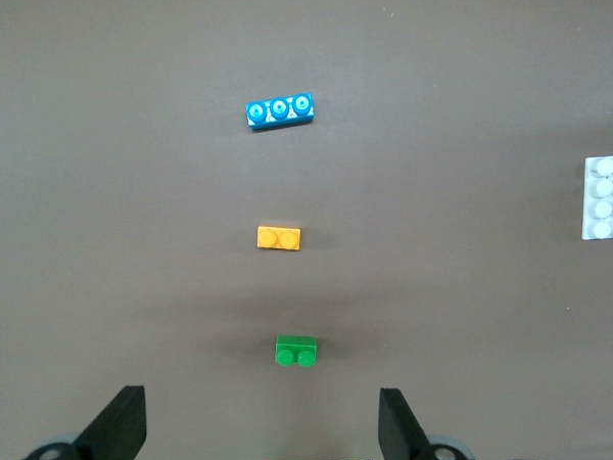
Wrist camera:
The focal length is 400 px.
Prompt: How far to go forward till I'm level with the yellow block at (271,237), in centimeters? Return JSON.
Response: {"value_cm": 42.4}

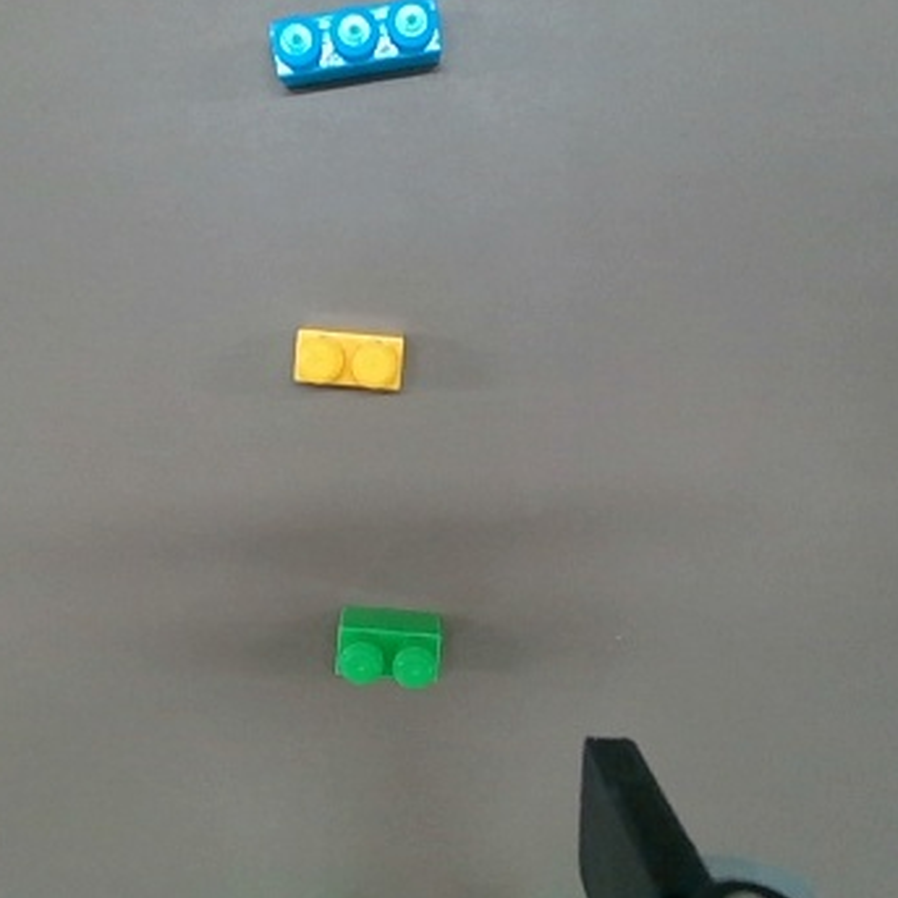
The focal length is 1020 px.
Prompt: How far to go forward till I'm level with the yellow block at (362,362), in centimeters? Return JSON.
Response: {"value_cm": 43.3}

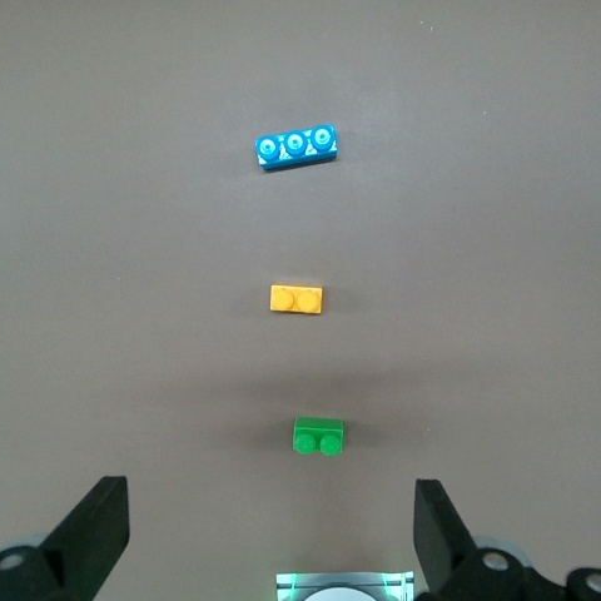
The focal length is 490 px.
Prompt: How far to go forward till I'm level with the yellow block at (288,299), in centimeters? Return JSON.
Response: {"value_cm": 43.3}

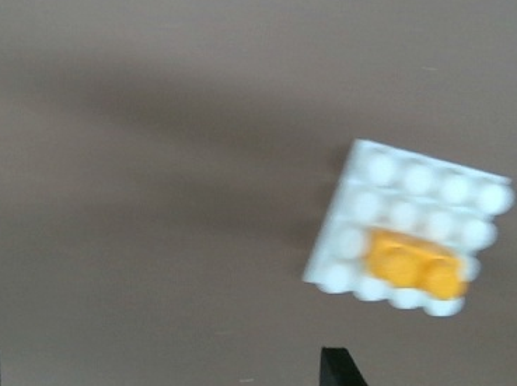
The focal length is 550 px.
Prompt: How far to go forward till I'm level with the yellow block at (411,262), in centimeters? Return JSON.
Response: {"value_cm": 23.0}

